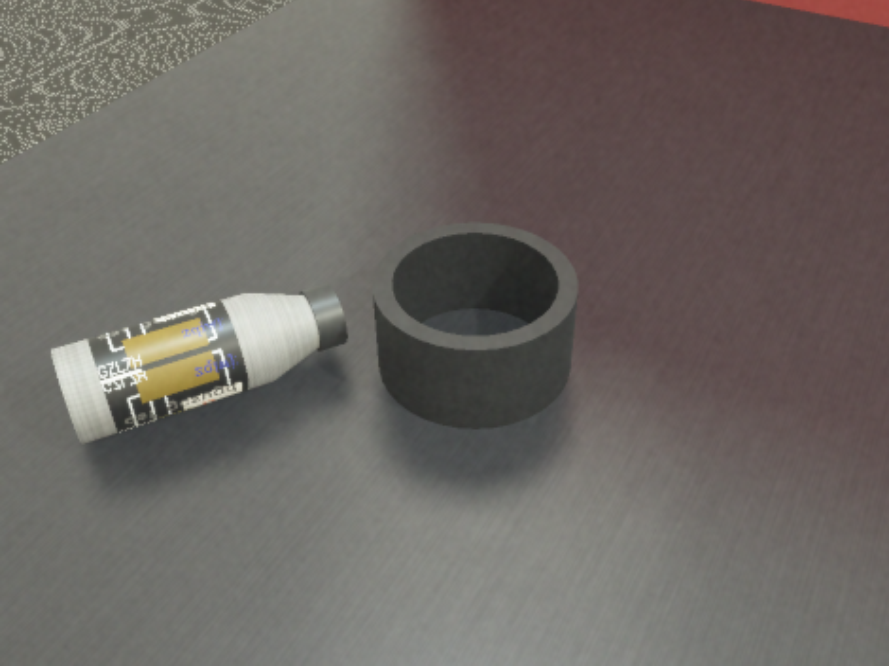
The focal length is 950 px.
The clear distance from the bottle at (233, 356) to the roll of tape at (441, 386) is 1.3 cm.
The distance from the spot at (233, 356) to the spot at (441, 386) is 9.2 cm.
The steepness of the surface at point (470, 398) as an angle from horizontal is 90 degrees.
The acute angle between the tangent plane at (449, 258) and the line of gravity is 0 degrees.
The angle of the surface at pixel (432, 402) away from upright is 0 degrees.
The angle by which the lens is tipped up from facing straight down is 49 degrees.
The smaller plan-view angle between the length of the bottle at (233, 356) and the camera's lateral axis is 26 degrees.
